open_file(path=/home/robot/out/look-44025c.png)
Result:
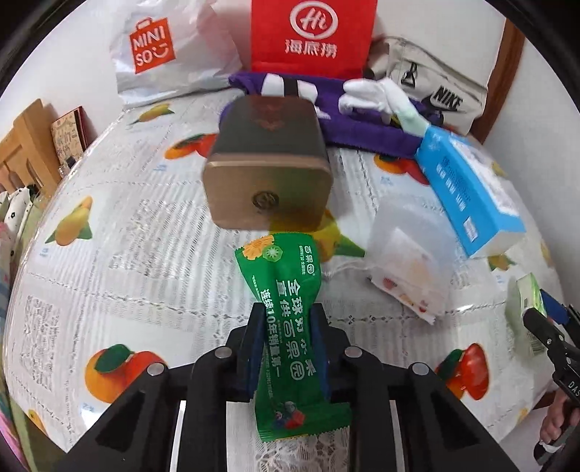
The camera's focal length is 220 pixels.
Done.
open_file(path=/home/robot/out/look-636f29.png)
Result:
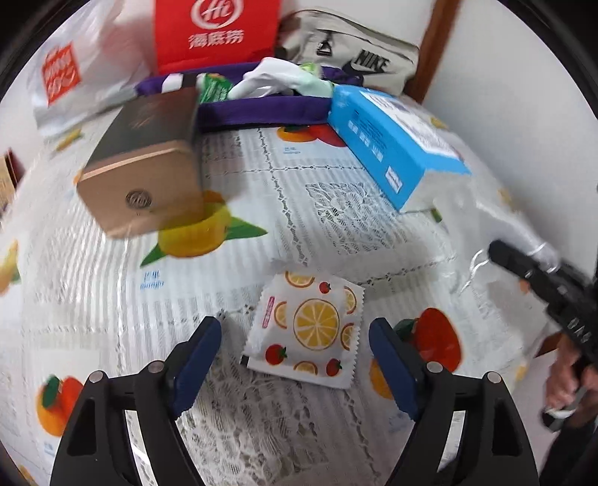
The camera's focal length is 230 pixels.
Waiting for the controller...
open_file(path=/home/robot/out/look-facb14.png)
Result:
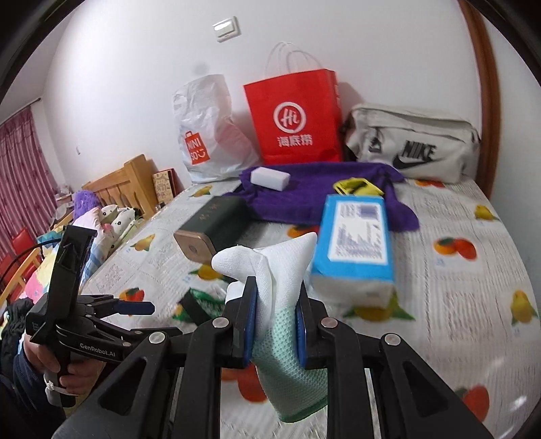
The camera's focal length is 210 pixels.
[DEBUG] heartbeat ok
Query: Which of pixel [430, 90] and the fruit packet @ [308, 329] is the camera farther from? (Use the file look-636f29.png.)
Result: pixel [430, 90]
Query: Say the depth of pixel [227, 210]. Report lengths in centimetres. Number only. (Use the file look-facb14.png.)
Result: 34.2
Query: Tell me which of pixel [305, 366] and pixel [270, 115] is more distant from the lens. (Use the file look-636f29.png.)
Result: pixel [270, 115]
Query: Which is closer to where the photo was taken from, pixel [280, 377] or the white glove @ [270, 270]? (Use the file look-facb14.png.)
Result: pixel [280, 377]
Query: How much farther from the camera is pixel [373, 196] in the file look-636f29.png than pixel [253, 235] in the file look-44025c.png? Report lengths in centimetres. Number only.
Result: 2.7
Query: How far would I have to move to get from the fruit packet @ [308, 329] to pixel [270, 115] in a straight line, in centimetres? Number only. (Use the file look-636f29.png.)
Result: 21.5
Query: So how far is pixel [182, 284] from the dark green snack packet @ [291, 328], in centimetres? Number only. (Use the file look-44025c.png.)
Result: 8.0
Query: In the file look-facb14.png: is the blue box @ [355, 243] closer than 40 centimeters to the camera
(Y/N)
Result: Y
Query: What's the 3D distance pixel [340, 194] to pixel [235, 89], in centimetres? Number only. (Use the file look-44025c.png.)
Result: 32.4
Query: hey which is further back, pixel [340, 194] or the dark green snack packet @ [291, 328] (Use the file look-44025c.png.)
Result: pixel [340, 194]
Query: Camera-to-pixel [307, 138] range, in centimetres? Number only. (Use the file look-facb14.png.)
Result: 49.8
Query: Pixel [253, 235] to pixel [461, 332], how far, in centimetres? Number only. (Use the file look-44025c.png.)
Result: 19.1
